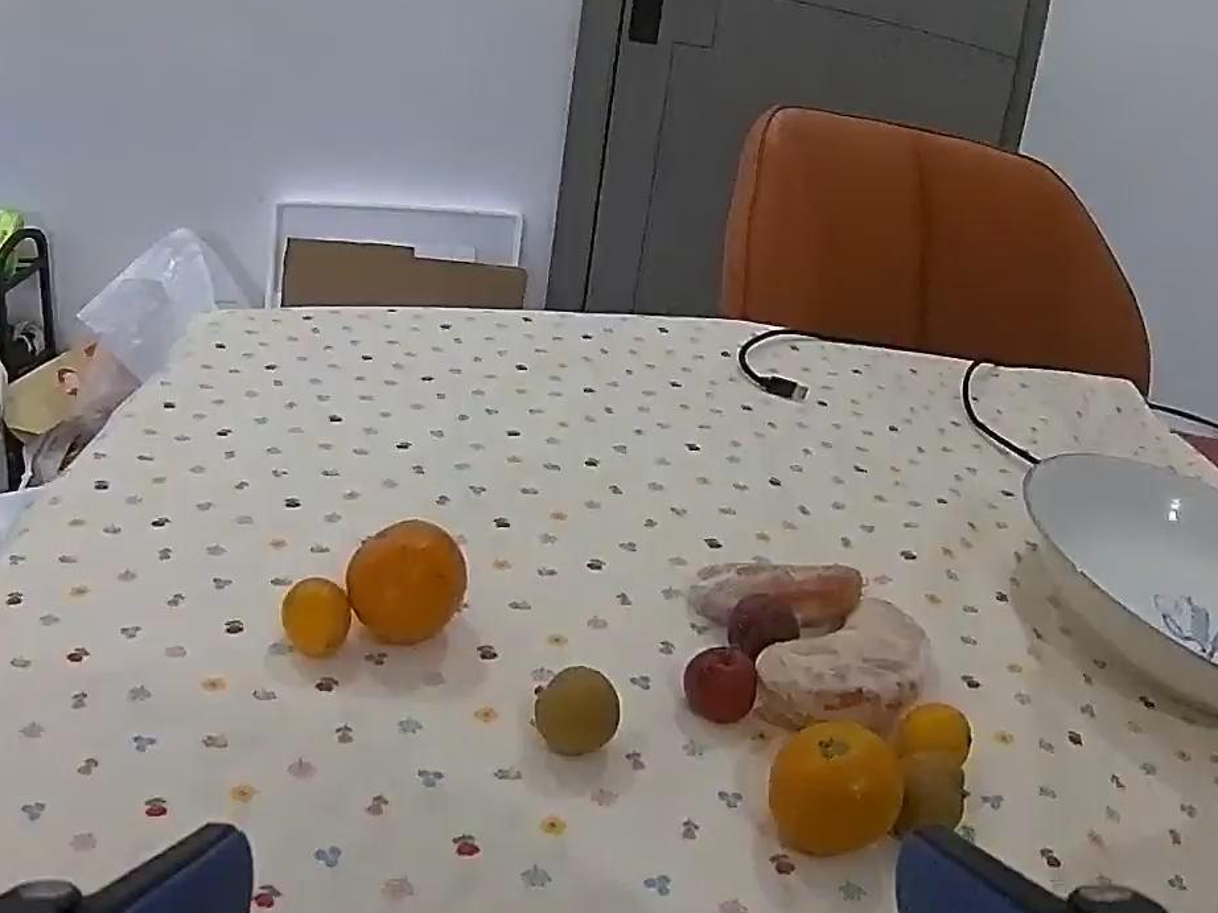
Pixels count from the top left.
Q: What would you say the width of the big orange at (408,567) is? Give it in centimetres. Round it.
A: Looks like 4 cm.
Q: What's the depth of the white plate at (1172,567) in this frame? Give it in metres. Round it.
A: 0.45 m or so.
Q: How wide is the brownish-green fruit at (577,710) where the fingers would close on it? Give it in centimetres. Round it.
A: The brownish-green fruit at (577,710): about 3 cm.
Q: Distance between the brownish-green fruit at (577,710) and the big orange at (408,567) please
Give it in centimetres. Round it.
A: approx 8 cm
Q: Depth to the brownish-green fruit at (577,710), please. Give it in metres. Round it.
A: I'd say 0.29 m.
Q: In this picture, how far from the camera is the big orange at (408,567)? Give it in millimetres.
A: Close to 318 mm.
